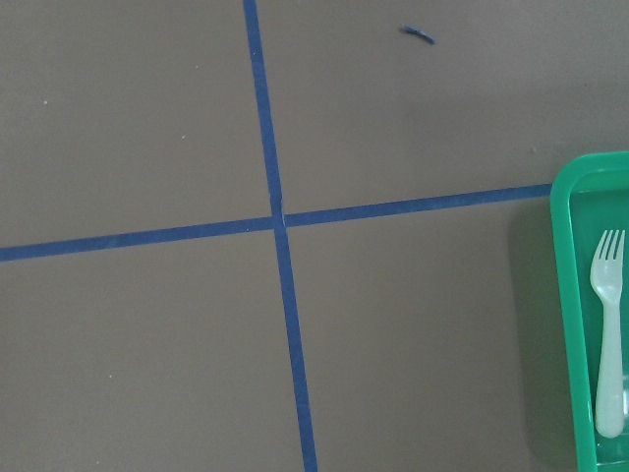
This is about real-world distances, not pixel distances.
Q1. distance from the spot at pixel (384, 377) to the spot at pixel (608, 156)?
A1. My estimate is 9.0 inches.

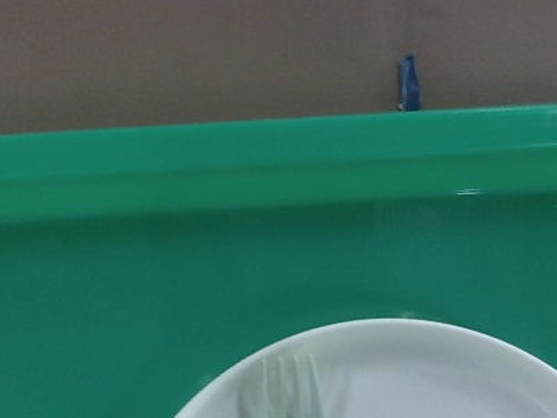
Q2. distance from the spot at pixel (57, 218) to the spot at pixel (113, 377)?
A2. My estimate is 2.3 inches.

